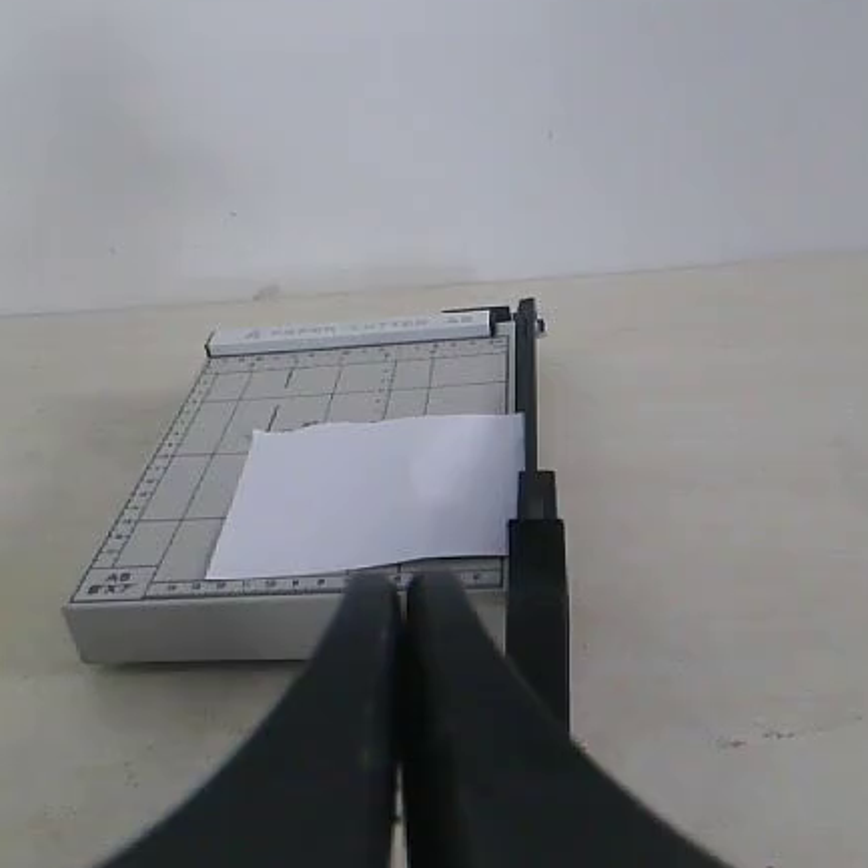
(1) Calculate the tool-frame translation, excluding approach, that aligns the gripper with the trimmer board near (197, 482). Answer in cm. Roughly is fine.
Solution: It's 9 centimetres left and 13 centimetres down.
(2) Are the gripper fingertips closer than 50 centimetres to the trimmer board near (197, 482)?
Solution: yes
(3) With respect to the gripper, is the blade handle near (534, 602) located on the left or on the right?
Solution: That's right.
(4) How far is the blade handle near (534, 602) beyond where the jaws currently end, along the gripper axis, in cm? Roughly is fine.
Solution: That'd be 17 centimetres.
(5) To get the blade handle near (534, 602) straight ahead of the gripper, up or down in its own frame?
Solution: It's down in the gripper's frame.
